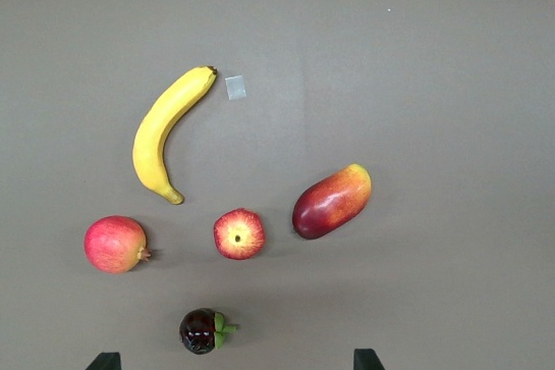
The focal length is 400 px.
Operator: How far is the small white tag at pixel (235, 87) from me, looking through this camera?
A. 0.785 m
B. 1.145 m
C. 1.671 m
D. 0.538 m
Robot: D
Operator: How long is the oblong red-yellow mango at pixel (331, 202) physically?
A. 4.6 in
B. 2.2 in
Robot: A
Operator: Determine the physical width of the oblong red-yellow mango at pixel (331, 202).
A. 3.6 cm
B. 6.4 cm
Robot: B
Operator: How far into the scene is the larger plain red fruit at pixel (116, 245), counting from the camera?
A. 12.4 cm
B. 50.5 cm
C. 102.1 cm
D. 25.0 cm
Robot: B
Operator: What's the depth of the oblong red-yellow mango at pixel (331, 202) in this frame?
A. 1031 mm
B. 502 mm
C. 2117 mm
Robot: B
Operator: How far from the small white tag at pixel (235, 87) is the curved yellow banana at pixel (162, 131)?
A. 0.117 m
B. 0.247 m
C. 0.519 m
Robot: A
